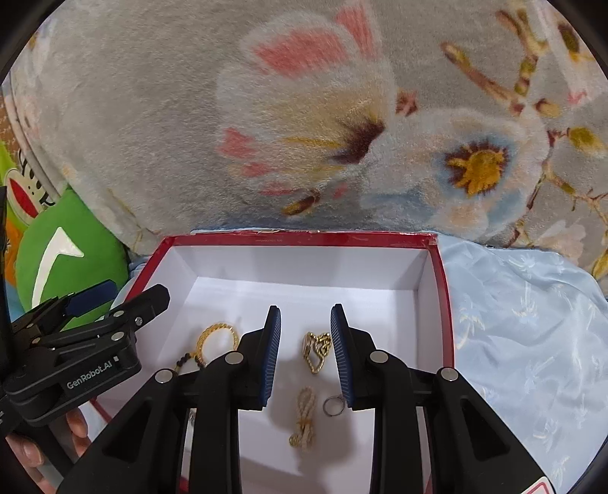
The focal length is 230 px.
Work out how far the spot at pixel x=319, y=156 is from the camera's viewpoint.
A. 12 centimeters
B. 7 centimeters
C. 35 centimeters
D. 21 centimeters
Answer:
D
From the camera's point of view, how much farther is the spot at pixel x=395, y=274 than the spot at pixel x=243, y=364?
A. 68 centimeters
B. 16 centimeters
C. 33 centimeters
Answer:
B
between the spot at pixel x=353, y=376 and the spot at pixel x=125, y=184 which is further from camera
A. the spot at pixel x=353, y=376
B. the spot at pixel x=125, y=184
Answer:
B
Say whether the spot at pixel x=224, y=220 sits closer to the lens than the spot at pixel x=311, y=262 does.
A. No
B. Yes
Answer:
A
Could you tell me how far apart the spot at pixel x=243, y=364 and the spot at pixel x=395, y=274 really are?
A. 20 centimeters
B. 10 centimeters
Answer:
A
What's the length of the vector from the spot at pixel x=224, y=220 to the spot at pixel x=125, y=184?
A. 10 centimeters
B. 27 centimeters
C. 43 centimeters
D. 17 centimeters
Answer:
D
